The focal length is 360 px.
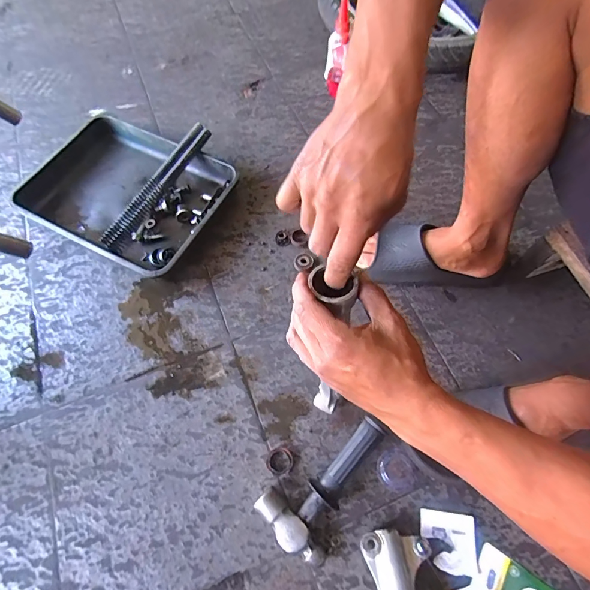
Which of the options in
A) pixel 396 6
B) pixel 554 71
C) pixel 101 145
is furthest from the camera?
pixel 101 145

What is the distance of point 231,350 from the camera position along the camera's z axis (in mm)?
575

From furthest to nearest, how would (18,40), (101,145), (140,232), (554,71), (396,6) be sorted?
(18,40) > (101,145) > (140,232) > (554,71) > (396,6)

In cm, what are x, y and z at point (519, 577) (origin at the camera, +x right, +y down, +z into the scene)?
(27.8, 35.0, 44.0)

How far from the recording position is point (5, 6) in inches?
39.40

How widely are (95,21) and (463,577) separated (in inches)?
56.36

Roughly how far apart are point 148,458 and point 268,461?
0.172 meters

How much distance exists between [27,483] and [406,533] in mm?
521

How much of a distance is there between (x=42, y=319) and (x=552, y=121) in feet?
2.456

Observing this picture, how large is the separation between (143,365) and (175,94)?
0.646m

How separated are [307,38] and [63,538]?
3.721 feet

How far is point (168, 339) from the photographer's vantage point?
1.912 ft

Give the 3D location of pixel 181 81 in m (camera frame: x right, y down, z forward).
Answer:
(-0.271, -0.513, 0.854)

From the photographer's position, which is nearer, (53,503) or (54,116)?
(53,503)

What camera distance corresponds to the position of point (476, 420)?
0.270 metres

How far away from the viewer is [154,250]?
64.3cm

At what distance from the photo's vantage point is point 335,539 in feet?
1.521

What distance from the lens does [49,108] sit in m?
0.825

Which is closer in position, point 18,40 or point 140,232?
point 140,232

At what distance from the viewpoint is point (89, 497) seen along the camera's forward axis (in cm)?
48.8

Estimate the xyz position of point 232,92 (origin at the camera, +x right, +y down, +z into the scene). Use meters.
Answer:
(-0.148, -0.478, 0.837)

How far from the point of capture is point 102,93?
0.838 m

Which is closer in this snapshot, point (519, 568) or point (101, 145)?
point (519, 568)
